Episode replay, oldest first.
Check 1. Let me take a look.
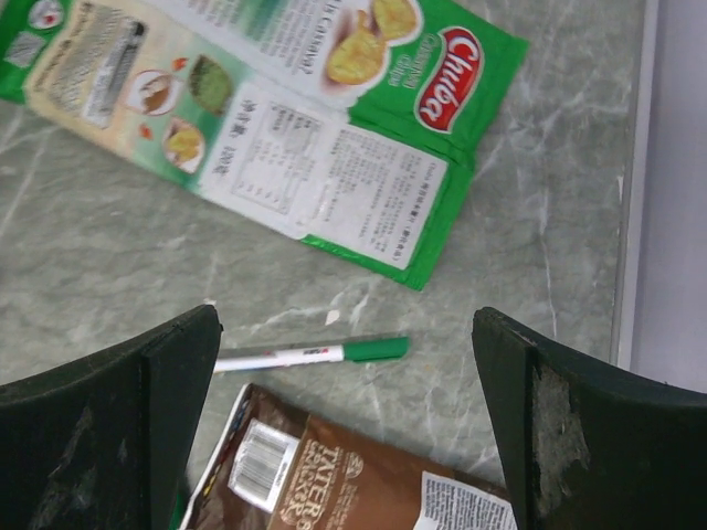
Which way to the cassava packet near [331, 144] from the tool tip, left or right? left
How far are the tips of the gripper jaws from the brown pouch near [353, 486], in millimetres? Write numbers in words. one hundred forty-seven millimetres
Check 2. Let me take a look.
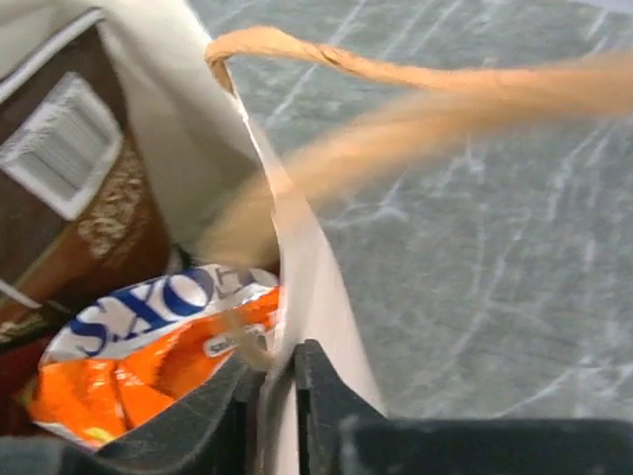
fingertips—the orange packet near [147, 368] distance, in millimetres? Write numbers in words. seventy-four millimetres
